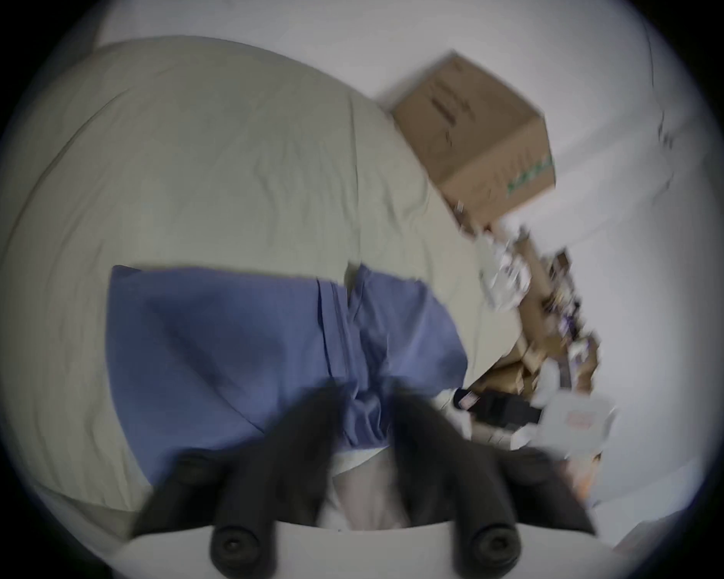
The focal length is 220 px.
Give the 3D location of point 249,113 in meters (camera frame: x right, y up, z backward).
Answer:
(-0.191, 0.300, -0.260)

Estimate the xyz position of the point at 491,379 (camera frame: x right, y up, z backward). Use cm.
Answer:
(77.4, -54.0, -109.6)

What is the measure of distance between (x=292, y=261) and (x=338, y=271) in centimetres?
6.0

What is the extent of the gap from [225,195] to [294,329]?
16.5 cm

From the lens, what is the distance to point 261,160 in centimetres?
24.6

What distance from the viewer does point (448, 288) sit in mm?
452

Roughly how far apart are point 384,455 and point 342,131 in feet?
2.01

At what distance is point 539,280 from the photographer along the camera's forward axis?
1303mm

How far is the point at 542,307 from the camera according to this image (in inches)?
50.18

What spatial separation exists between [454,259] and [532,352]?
3.943 ft

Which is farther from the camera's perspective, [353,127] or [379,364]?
[353,127]

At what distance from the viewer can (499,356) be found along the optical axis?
561 mm

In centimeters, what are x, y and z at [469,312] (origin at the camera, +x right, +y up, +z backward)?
(26.2, -5.5, -49.1)

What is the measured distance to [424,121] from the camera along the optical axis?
74.3 centimetres

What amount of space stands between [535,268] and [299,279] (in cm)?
177.6

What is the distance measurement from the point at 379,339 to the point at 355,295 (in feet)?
0.19

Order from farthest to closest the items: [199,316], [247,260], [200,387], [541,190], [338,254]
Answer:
[541,190] > [338,254] > [247,260] > [199,316] > [200,387]

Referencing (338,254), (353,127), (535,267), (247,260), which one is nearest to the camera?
(247,260)

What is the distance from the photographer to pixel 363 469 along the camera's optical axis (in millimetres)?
181

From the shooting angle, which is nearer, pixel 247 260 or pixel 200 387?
pixel 200 387

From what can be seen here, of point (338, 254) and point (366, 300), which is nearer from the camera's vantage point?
point (366, 300)

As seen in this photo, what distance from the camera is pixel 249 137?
24.4 cm

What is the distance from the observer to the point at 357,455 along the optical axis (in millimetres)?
186
